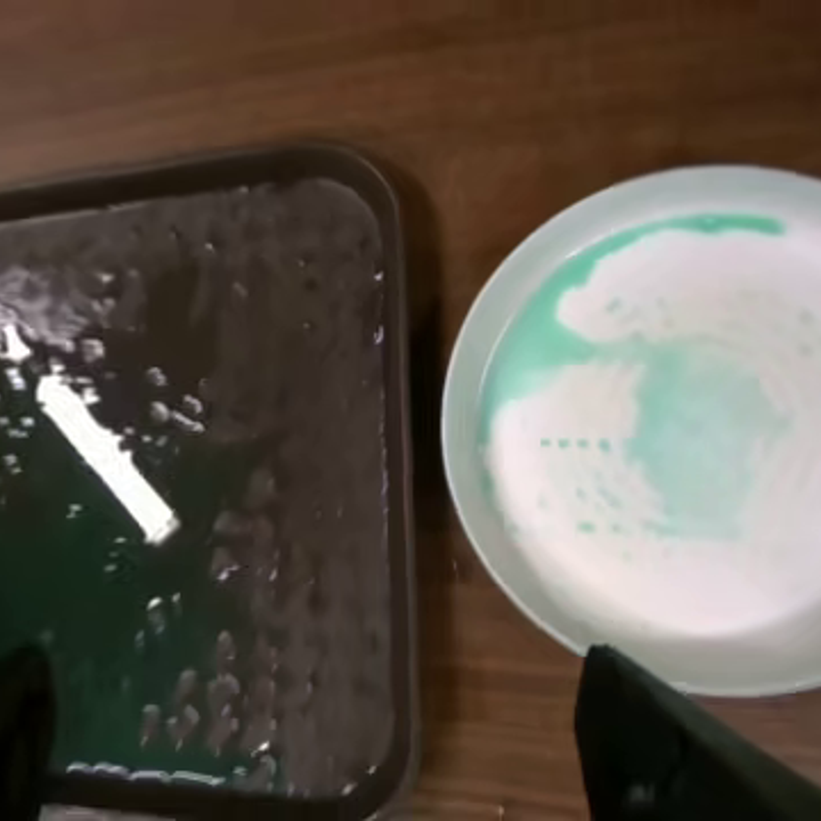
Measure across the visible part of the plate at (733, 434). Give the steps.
True size ≈ 18.8 cm
Edges: (735, 167), (735, 696)
Apparent size = 696 - 167 = 529 px
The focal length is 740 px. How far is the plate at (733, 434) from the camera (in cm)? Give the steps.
Distance from the camera = focal length * true size / apparent size = 740 * 18.8 / 529 = 26.3 cm
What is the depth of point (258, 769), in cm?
31.4
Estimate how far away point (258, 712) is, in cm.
31.7
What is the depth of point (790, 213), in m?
0.27
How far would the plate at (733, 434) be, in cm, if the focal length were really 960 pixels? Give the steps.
Distance from the camera = focal length * true size / apparent size = 960 * 18.8 / 529 = 34.1 cm
